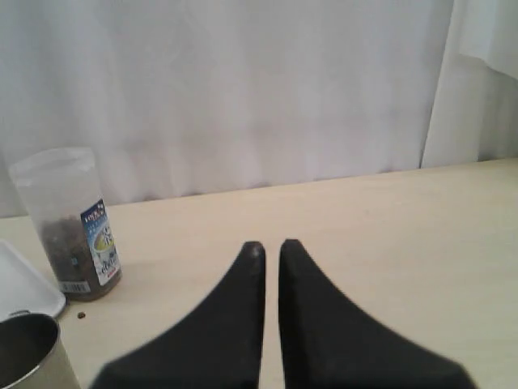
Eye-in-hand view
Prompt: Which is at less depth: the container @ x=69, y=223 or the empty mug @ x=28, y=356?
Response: The empty mug

